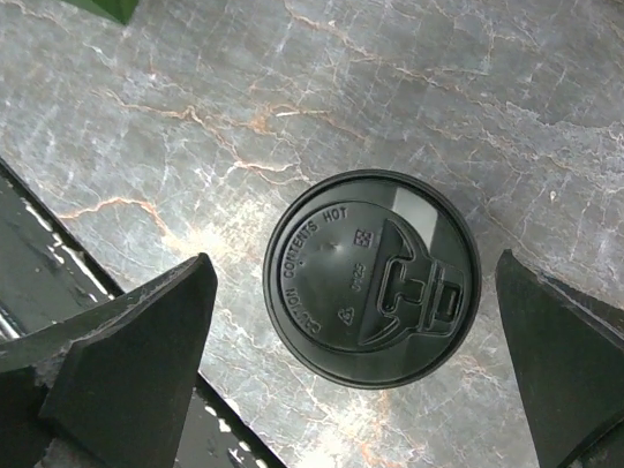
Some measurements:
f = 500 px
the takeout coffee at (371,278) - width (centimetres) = 9.0
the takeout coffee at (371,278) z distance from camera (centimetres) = 19.6
